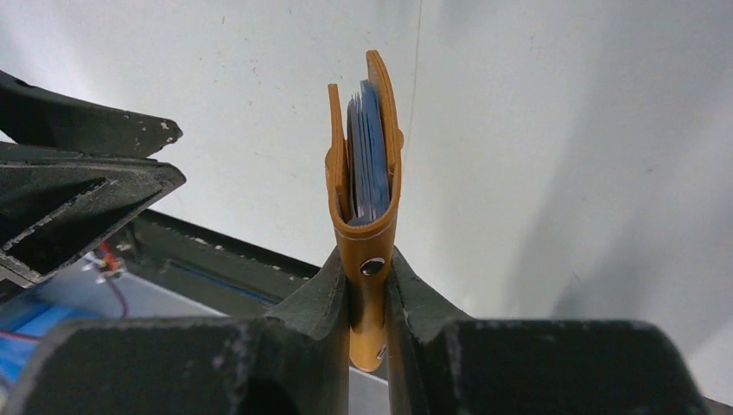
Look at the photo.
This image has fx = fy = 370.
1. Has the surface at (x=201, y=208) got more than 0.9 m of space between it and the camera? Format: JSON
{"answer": false}
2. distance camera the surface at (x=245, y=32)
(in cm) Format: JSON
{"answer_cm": 27.6}
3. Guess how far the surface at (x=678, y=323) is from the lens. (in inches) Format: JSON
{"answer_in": 10.5}
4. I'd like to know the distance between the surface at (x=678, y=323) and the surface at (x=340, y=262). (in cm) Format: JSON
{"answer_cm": 28.5}
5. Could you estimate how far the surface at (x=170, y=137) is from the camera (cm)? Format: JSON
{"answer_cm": 24.0}
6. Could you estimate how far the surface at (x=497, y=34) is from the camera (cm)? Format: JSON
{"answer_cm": 21.8}
